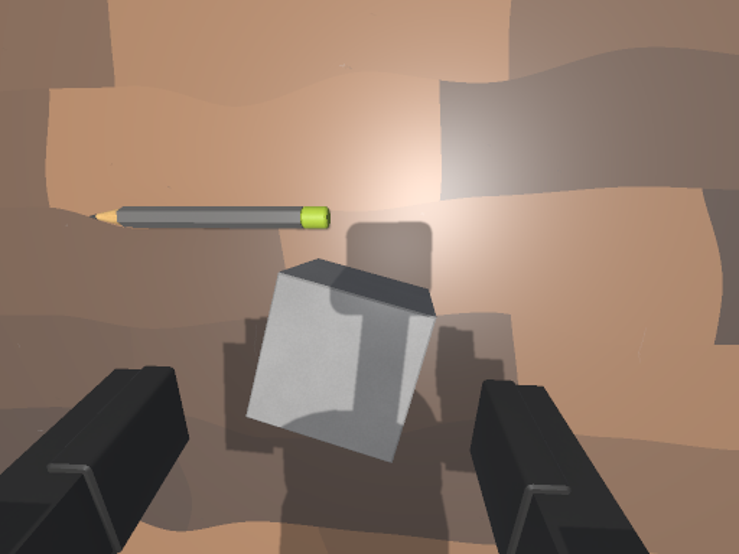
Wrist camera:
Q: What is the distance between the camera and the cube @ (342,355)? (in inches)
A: I'd say 4.6 inches.
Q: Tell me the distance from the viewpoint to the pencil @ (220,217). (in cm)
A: Roughly 15.9 centimetres from the viewpoint.
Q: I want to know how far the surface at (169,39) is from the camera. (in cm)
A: It's 16.0 centimetres away.
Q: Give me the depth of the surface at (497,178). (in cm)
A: Close to 15.3 centimetres.
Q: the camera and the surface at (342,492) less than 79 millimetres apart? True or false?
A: False
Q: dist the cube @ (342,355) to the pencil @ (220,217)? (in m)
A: Roughly 0.089 metres in a straight line.
